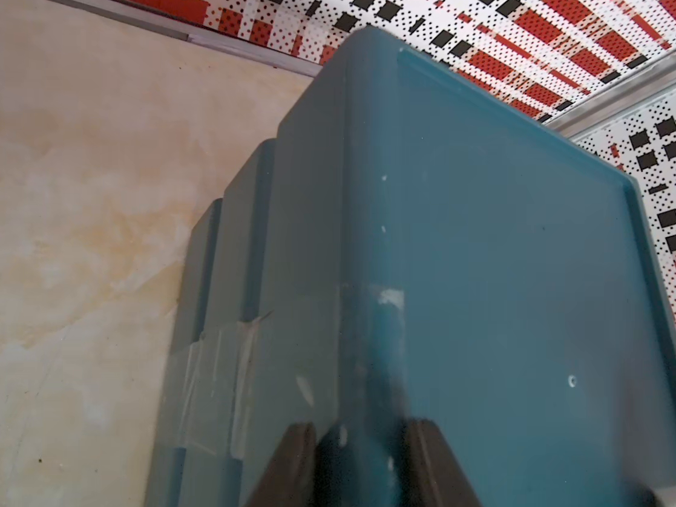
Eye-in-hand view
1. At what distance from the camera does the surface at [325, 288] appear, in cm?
Approximately 10.3 centimetres.
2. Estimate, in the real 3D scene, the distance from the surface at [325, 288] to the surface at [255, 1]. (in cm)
Straight line: 36.4 centimetres.
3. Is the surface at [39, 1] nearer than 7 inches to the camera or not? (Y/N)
N
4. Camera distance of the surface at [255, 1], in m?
0.371 metres, roughly.
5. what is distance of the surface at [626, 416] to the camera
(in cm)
Looks like 16.6 centimetres.
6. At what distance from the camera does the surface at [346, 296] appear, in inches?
About 3.7 inches.
